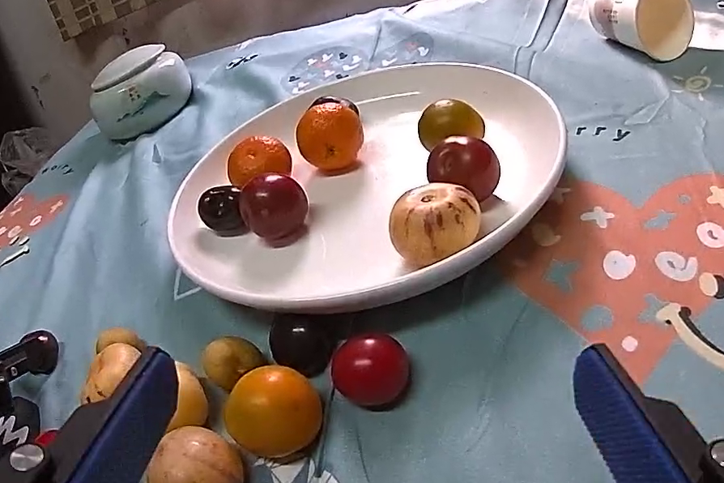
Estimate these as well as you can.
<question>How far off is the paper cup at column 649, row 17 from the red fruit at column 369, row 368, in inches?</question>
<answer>13.8 in</answer>
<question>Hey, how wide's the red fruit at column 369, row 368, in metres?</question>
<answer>0.032 m</answer>
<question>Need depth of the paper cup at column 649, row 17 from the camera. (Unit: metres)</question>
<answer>0.344 m</answer>
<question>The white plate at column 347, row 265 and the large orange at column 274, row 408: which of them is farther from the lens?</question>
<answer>the white plate</answer>
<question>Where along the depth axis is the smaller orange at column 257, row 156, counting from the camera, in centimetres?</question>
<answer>32.9 cm</answer>
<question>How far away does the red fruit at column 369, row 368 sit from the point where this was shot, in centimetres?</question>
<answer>19.1 cm</answer>
